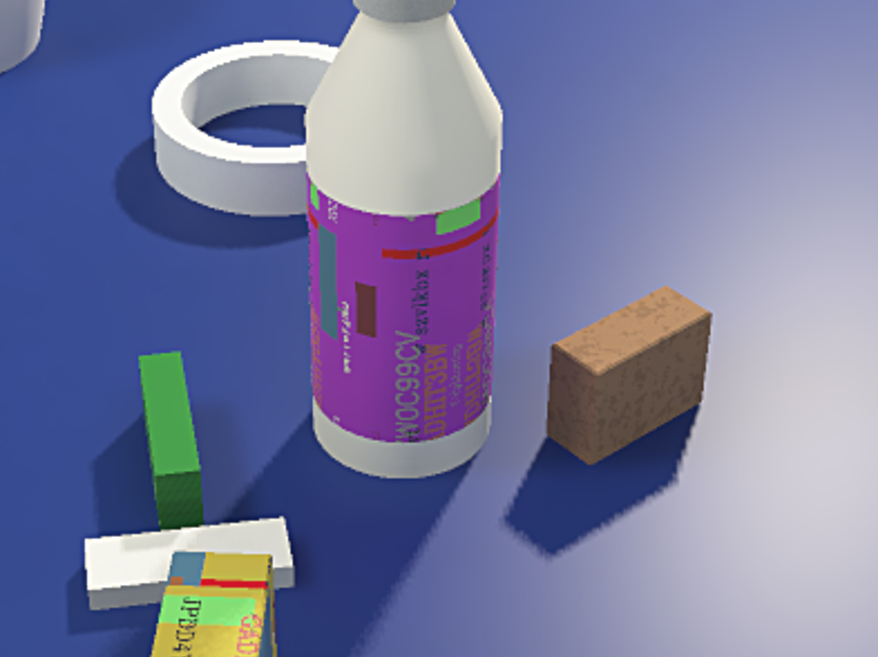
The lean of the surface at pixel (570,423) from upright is 0°.
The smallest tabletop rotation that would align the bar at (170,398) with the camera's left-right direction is 78°.
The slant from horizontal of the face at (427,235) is 90°.
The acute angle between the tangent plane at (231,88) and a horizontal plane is 90°.
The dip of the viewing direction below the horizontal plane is 36°.
